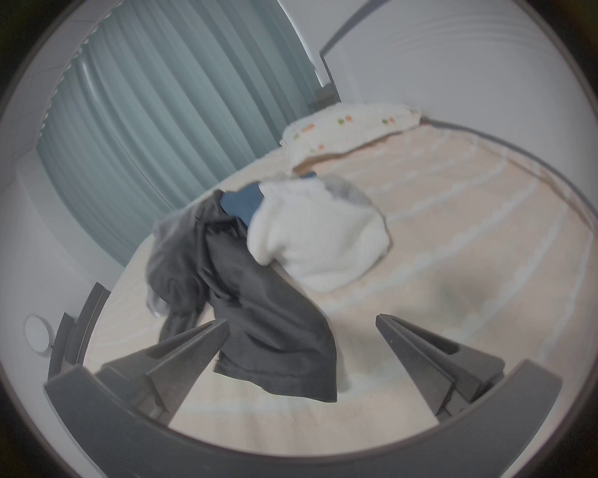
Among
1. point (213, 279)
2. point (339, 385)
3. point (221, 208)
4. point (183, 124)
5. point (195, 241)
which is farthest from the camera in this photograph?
point (183, 124)

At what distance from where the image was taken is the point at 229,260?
0.646ft

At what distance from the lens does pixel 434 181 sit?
0.205 m

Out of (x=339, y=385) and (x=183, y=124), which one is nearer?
(x=339, y=385)

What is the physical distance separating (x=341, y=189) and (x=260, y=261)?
0.136 metres

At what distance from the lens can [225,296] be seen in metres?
0.182

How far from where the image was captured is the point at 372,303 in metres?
0.138

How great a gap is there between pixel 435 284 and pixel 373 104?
1.775 ft

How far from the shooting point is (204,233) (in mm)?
226

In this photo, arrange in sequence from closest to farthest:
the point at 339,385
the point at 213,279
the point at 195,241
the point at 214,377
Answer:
1. the point at 339,385
2. the point at 214,377
3. the point at 213,279
4. the point at 195,241

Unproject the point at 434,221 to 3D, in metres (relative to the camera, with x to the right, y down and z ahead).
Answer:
(0.169, -0.023, 0.163)

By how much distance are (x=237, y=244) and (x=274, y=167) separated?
19.21 inches

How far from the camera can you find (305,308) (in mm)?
152

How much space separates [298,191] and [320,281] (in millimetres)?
104

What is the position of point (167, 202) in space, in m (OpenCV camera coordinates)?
(-1.302, -0.373, 1.308)

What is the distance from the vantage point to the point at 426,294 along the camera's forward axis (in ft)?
0.387

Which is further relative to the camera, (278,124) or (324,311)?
(278,124)

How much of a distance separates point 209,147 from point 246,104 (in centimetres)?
44.9

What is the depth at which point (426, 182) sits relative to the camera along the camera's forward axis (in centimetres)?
21.1

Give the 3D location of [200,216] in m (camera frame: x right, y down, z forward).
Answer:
(-0.196, -0.047, 0.292)

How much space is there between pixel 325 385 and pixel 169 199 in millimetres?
1827

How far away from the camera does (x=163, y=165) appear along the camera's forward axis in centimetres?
108.6

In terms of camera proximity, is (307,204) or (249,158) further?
(249,158)
